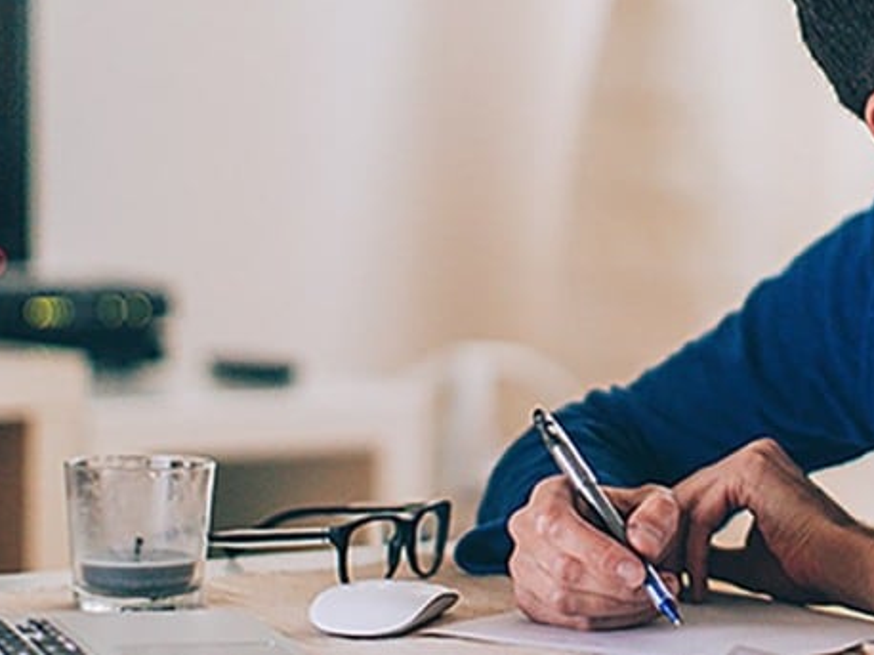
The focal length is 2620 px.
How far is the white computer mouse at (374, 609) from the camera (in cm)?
141.6
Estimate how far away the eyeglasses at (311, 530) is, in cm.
161.2
